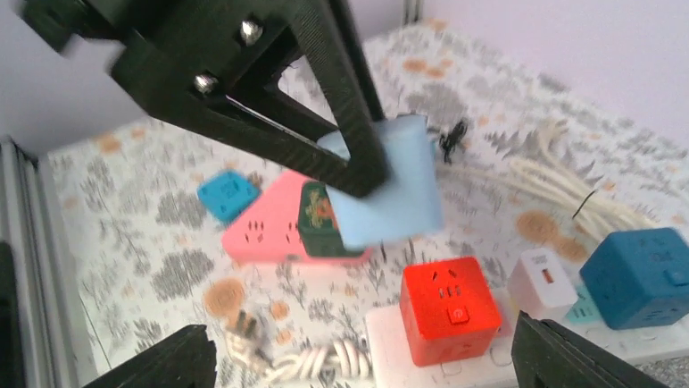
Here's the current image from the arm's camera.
[request] Considering the white adapter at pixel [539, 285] and the plug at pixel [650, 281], which is farther from the gripper's fingertip position?
[reply] plug
[request] Please indicate whether the robot's gripper is to the left or right of the red cube socket in the image.
[reply] left
